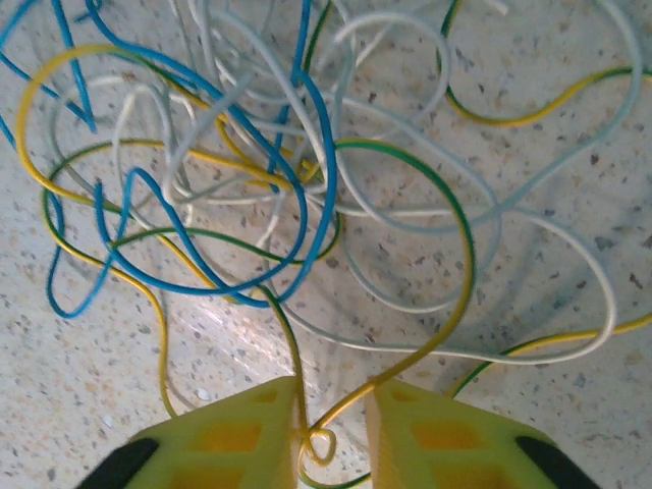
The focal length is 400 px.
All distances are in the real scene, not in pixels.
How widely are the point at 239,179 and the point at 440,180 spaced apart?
0.06 m

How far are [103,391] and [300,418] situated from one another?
0.307ft

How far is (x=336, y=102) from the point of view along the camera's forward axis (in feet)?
0.38

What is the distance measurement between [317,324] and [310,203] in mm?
36

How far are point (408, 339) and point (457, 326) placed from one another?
0.01m

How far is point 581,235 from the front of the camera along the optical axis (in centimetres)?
10.1

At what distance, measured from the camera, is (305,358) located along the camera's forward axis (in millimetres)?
121

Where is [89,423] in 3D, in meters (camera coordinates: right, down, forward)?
(-0.086, 0.063, 0.143)

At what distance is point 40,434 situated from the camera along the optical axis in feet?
0.49

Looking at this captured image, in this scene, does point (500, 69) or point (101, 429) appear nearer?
point (500, 69)

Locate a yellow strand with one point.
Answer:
(395,370)

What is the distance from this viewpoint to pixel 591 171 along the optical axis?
3.91 inches

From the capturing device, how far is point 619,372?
0.10 meters

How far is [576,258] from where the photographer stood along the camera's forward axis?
101 millimetres

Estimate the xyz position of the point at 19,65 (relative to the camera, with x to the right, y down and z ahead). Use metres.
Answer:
(-0.112, -0.067, 0.144)

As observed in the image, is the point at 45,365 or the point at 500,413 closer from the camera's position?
the point at 500,413

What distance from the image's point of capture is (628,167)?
0.10 meters
